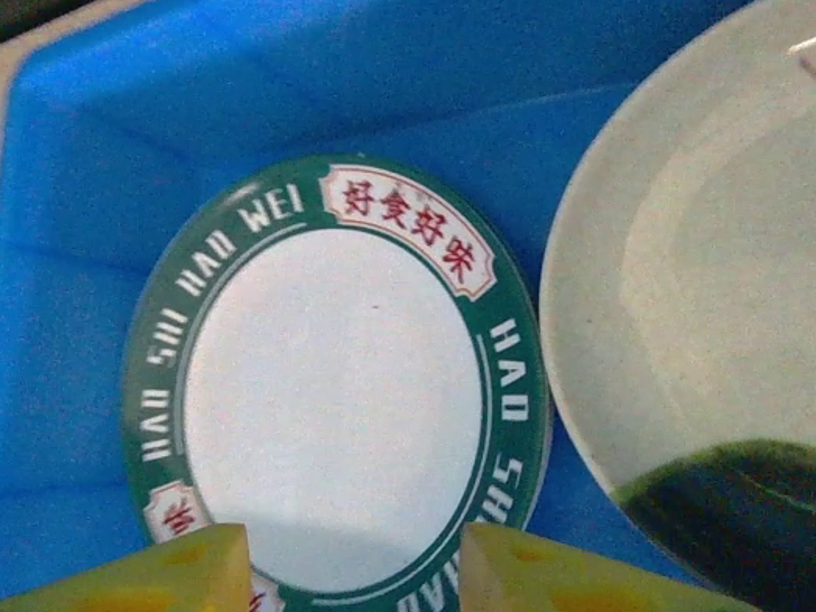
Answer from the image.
**Question:** The blue bin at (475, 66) is to the right of the end effector, true?
**Answer:** Yes.

**Question:** Question for the scene: gripper goes 30 cm ahead in its facing direction — is the blue bin still beyond it?
**Answer:** No.

**Question:** How far off is the green-rimmed plate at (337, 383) from whoever took this picture?
**Answer:** 23.7 cm.

**Question:** Give the lateral move that would center the gripper on the green-rimmed plate.
**Answer:** Left: 0.5 cm.

**Question:** vertical distance from gripper axis to the blue bin (end-effector frame)?
**Answer:** Up: 6.2 cm.

